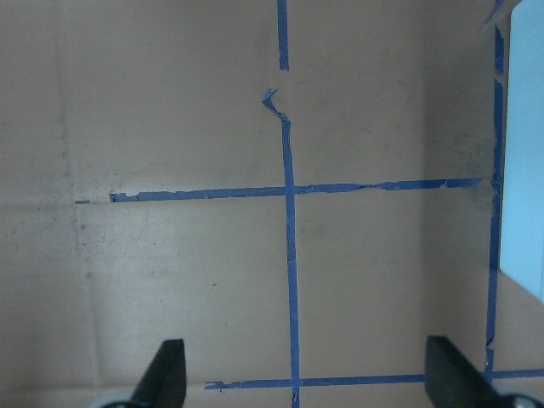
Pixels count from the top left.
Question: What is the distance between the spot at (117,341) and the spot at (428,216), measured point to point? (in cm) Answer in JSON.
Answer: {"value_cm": 40.7}

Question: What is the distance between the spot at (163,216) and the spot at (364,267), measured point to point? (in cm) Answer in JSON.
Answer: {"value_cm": 24.5}

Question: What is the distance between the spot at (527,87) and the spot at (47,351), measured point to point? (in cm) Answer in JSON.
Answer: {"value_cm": 63.2}

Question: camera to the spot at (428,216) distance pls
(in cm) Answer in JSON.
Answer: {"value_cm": 45.9}

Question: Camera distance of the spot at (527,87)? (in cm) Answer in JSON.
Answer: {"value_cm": 40.4}

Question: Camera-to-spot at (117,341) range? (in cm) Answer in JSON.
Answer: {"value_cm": 48.6}

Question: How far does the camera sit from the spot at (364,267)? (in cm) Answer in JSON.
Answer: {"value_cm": 46.8}

